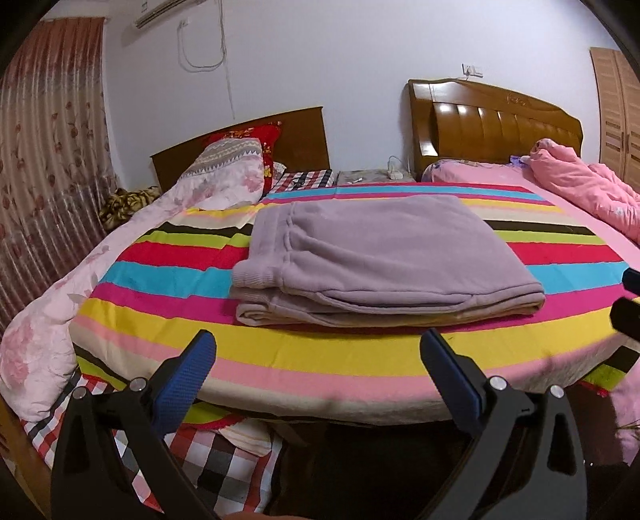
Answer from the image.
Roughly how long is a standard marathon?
About 42.2 kilometres
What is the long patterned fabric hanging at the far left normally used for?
It is a curtain, used to cover a window and block light or give privacy.
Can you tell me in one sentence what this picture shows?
A bedroom with two wooden headboards, where a folded greyish-purple cloth lies on a colourful striped blanket in front of two dark gripper jaws.
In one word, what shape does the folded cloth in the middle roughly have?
Rectangular
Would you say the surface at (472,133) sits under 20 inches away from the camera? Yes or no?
No.
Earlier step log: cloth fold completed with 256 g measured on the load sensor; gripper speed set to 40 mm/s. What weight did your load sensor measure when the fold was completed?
256 g
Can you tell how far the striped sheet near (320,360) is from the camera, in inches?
Roughly 8.2 inches.
